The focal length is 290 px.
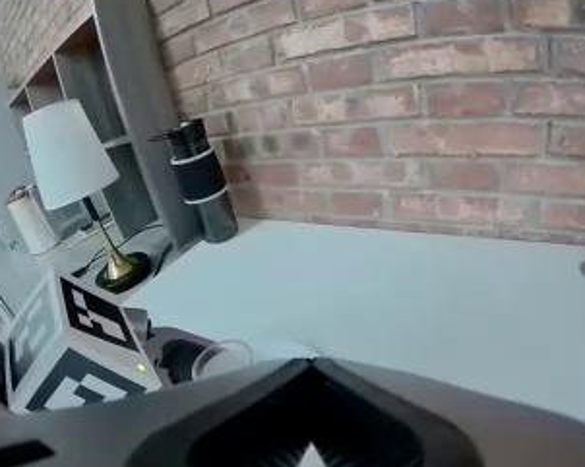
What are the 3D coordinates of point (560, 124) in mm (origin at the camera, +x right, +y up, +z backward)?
(365, 145, -294)

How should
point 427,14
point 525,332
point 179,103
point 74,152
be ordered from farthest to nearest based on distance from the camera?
point 179,103 > point 74,152 > point 427,14 > point 525,332

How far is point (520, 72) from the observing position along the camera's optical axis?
292 millimetres

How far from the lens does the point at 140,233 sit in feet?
2.651

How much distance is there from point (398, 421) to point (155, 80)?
71.1 cm

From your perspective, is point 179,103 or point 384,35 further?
point 179,103

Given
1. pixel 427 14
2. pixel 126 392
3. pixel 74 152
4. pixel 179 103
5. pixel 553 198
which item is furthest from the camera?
pixel 179 103

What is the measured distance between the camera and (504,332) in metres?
0.287

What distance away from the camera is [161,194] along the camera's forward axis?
0.615 m

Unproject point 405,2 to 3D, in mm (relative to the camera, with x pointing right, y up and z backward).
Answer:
(152, 315, -318)

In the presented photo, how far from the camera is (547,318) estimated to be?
27.8cm

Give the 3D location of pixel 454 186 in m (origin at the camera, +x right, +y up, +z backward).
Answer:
(0.256, 0.072, -0.423)

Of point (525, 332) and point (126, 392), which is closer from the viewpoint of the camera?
point (126, 392)

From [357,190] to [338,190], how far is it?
0.125ft

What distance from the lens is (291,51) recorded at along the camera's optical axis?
0.436m

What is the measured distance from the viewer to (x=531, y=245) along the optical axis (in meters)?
0.388

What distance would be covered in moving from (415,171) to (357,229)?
160 millimetres

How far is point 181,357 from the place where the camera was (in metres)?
0.248

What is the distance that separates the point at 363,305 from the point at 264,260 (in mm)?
210

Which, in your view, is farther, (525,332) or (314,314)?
(314,314)

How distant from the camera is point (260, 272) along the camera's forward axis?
502 millimetres

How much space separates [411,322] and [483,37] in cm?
38.5

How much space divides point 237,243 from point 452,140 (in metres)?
0.443
